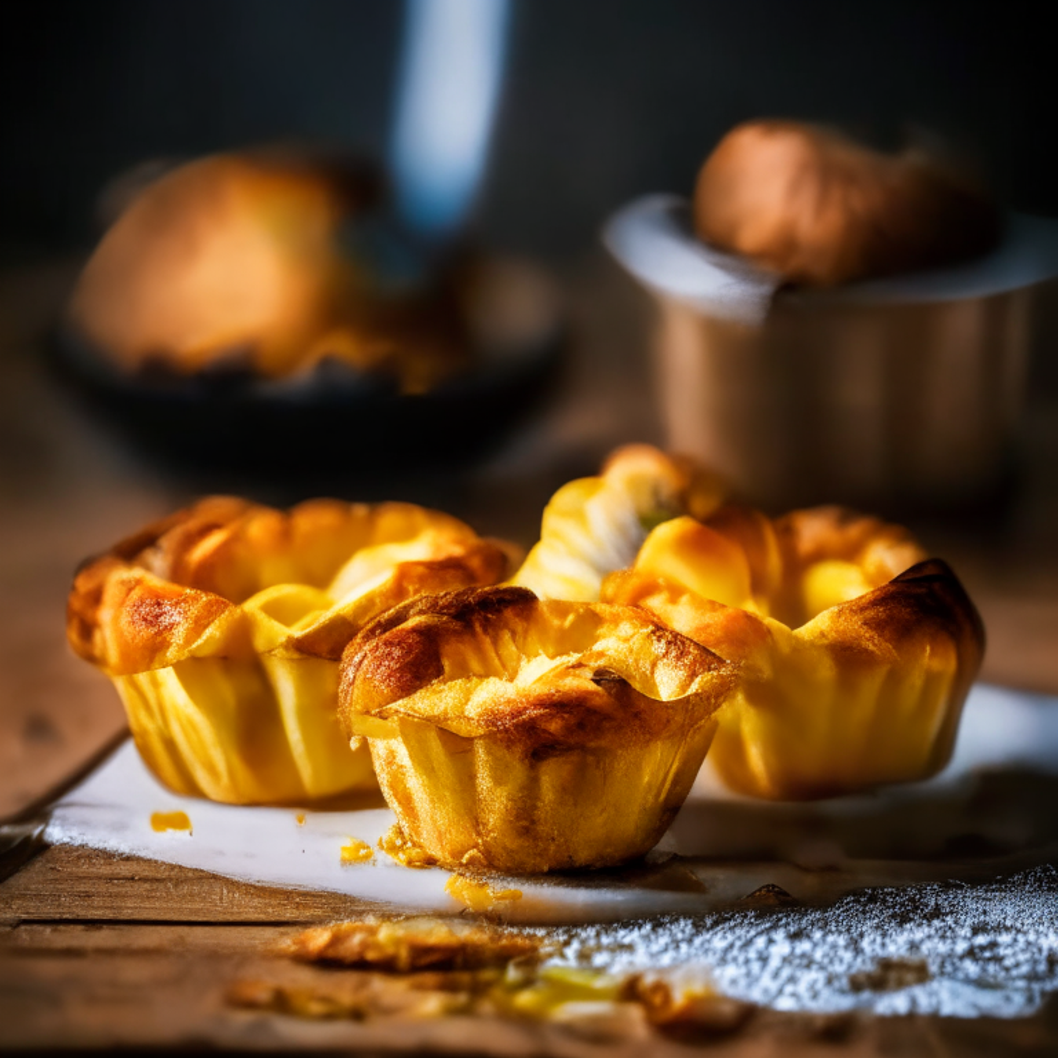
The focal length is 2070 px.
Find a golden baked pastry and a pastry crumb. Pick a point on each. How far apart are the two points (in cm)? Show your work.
Golden baked pastry: at (258, 633), depth ≈ 41.4 cm
Pastry crumb: at (412, 945), depth ≈ 37.7 cm
Difference across the image ≈ 6.4 cm
Depth difference = 41.4 - 37.7 = 3.7 cm
Total distance = √(difference across the image² + depth difference²) = √(6.4² + 3.7²) = 7.4 cm
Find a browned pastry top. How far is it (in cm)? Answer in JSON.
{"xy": [529, 670], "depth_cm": 39.6}
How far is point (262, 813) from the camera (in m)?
0.425
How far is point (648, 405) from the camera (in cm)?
56.2
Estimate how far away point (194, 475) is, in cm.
57.4
